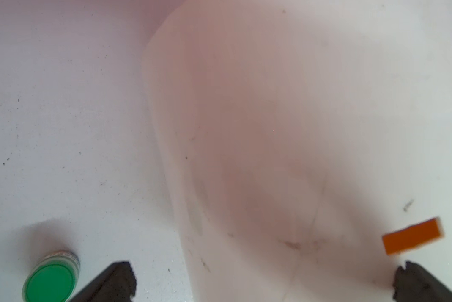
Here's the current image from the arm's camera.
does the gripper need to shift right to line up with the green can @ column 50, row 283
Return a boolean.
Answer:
False
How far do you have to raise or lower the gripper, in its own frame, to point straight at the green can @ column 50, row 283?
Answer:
In the gripper's frame, the vertical correction needed to align with the green can @ column 50, row 283 is 11.1 centimetres down.
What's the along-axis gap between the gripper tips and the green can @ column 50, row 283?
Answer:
In the pointing direction, the distance still to close between the jaws and the green can @ column 50, row 283 is 7.6 centimetres.
